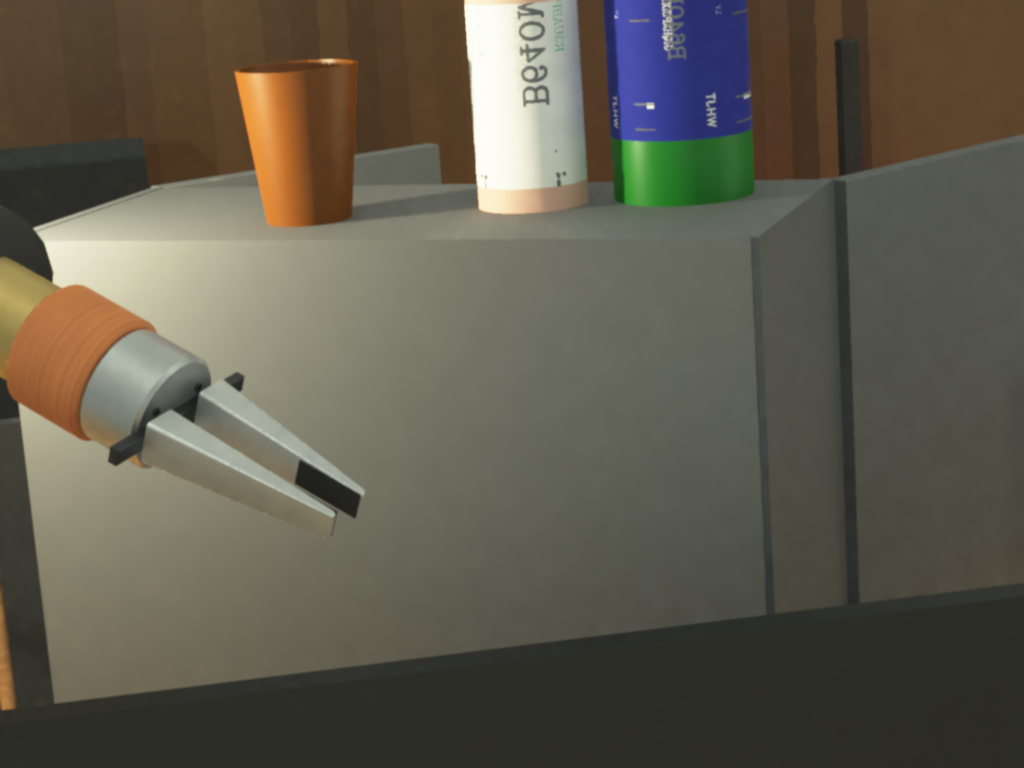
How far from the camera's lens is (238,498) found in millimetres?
1155

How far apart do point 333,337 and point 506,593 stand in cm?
18.6

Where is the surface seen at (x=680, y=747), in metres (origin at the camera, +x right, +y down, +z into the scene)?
(0.086, 0.185, 1.168)

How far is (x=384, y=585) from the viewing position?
1406 mm

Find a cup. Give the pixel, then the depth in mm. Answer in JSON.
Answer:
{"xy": [302, 138], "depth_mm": 1397}

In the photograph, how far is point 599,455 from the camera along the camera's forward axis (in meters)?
1.337

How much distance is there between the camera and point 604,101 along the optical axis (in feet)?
13.344

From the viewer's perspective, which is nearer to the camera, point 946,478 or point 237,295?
point 237,295

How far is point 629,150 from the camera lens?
1.405m

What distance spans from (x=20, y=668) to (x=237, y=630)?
2.574 ft

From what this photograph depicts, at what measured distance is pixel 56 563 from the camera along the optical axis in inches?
58.39

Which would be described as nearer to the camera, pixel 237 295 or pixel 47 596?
pixel 237 295

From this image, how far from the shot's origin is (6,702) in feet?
5.445

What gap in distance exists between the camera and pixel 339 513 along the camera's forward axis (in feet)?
4.607

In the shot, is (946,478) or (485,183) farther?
(946,478)

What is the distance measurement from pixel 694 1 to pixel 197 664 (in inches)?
20.53

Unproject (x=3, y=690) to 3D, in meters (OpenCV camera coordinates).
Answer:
(-0.368, 0.222, 1.658)

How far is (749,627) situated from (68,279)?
1.681ft
